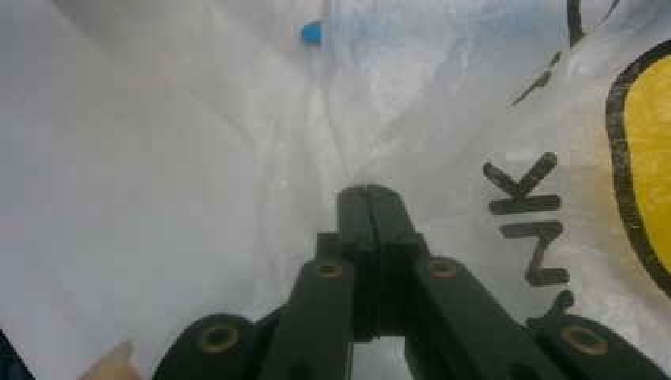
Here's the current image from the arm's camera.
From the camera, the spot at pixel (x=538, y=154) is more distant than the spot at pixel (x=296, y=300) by 3 inches.
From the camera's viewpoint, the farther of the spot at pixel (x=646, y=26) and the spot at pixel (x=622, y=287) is the spot at pixel (x=646, y=26).
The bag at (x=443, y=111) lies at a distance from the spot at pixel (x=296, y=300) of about 5 inches.
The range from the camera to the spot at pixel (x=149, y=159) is 6 inches.
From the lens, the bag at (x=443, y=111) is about 6 inches away.
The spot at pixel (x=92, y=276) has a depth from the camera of 6 inches.
